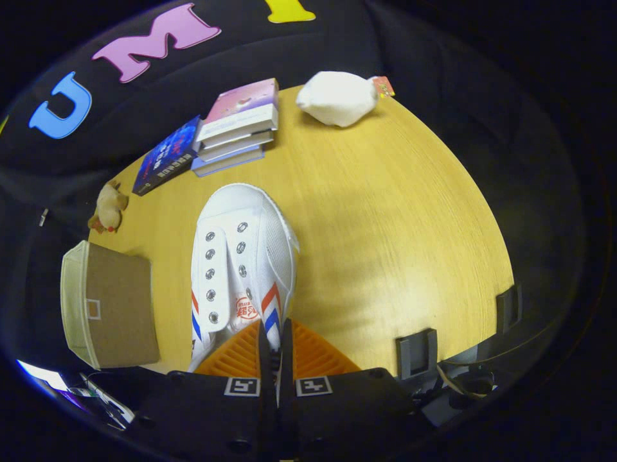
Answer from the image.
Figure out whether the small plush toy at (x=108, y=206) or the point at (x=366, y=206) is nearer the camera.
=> I'd say the point at (x=366, y=206).
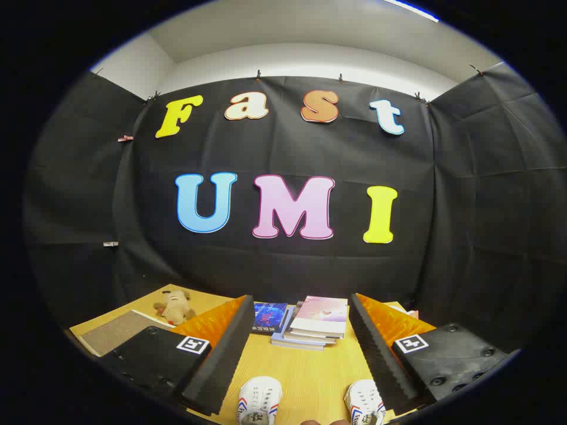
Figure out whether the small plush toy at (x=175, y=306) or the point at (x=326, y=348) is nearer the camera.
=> I'd say the point at (x=326, y=348).
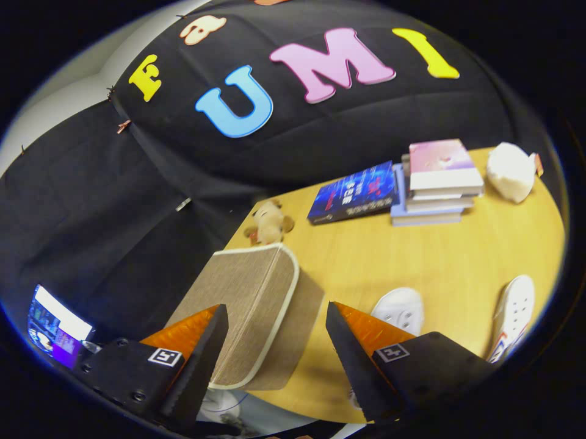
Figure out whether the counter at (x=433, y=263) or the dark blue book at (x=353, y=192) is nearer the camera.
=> I'd say the counter.
